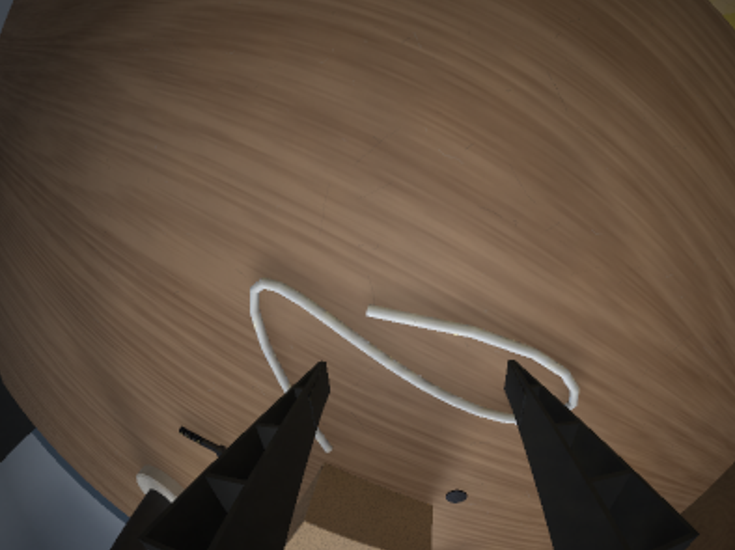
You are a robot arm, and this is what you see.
Q: how far are the fingertips from the bolt seen at 202,440, in cm? Return JSON.
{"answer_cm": 22.6}

Can you tell me the distance from the gripper's fingers to the spot at pixel 543,174, in cm? Return JSON.
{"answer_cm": 12.2}

What would it take, sideways and vertically, for the arm to point at the box seen at 355,536, in cm? Return JSON. Positive means right and up.
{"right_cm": -4.4, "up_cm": -13.5}

Side of the coin seen at 456,496 with respect to the end effector: left or right? Return JSON.
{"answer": "right"}

In the wrist camera image, what side-to-side and up-down translation aligns the tool tip with the spot at pixel 620,10, in cm? Return JSON. Count right and up as positive.
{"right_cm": 11.9, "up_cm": 21.1}

How much further along its pointing direction must the tool tip go to reach the level of the coin seen at 456,496, in cm? Return JSON.
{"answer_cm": 4.0}

